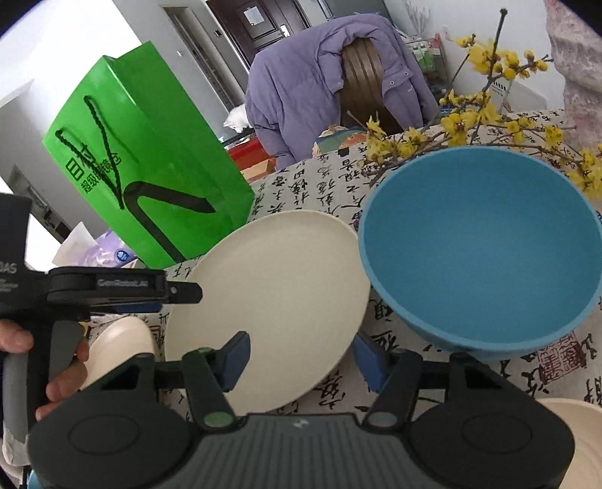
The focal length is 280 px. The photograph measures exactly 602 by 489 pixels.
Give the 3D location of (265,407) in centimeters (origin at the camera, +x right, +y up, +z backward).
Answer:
(-2.3, -8.4, -15.9)

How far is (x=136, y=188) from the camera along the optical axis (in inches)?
10.79

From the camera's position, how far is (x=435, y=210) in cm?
18.4

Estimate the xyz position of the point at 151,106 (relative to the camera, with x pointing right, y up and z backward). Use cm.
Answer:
(-15.2, 16.7, -21.5)

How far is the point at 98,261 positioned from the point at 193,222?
0.266m

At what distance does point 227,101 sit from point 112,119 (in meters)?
3.368

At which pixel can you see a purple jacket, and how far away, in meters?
(301, 87), 0.719 meters

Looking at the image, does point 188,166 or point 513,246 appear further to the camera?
point 188,166

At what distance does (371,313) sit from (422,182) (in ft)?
0.333

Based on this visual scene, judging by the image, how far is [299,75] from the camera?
2.298 feet

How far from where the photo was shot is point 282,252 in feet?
0.888

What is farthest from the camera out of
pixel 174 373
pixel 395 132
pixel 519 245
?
pixel 395 132

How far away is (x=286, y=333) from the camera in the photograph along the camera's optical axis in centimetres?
22.0

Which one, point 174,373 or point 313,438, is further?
point 174,373

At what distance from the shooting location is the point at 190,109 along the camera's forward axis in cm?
27.2

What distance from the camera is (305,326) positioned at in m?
0.217

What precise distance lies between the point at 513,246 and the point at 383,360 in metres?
0.148

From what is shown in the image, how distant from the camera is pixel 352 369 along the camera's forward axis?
0.591 feet
